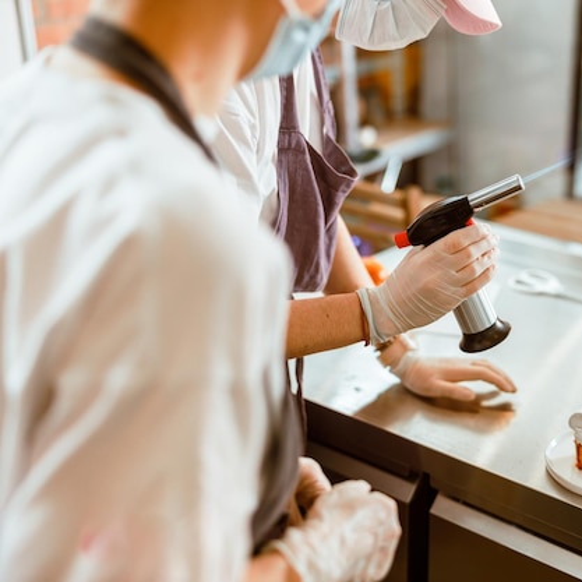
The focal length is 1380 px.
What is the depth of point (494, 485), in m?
1.491
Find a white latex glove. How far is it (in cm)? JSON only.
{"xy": [430, 282], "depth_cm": 143.8}
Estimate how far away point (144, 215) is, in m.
0.989
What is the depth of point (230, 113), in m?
1.362
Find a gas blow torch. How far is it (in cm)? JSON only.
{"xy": [455, 219], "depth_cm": 146.3}
